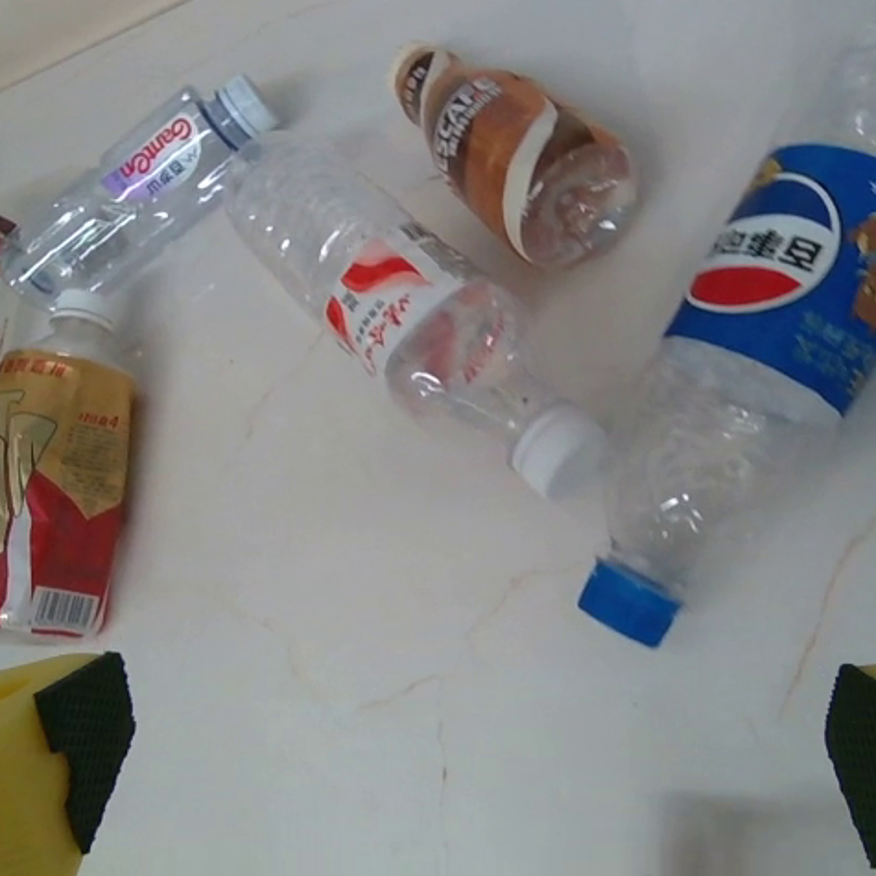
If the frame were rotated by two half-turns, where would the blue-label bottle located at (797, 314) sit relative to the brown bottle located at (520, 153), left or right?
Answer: right
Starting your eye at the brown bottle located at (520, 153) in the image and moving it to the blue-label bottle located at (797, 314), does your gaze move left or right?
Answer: right
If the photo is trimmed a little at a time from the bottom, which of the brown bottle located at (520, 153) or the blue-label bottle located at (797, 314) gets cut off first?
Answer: the blue-label bottle
